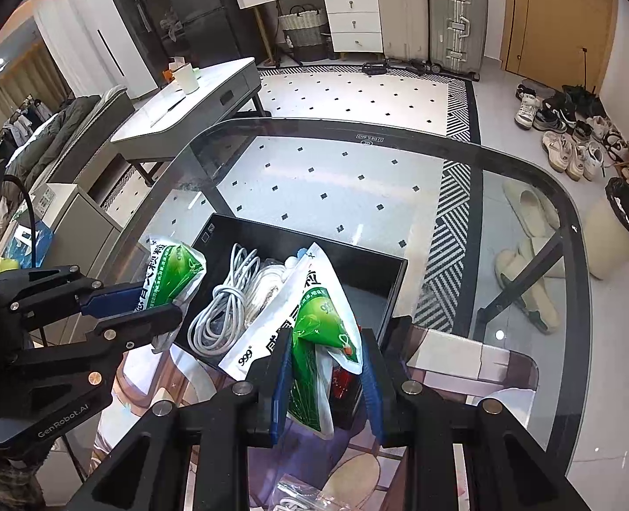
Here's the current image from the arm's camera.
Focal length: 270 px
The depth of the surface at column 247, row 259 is 24.0 cm.
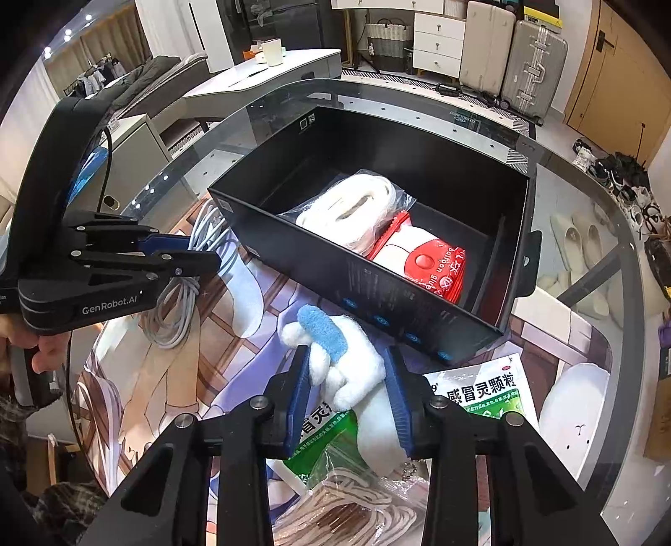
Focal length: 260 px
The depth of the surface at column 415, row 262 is 16.1 cm.
